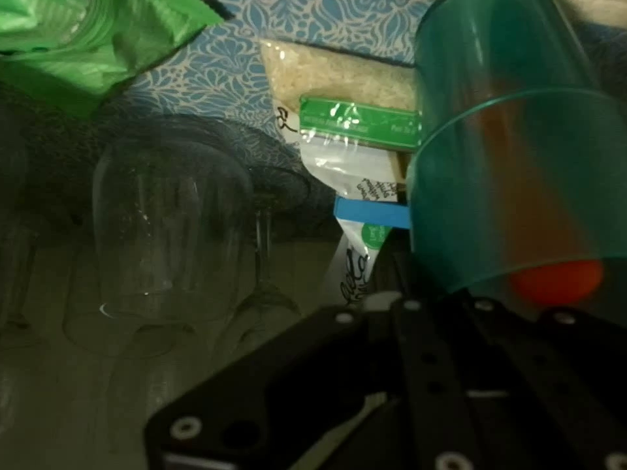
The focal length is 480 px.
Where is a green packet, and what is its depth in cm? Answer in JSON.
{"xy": [384, 128], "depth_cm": 24.3}
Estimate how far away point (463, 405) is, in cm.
8.3
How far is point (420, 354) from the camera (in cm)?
9.9
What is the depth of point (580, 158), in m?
0.134
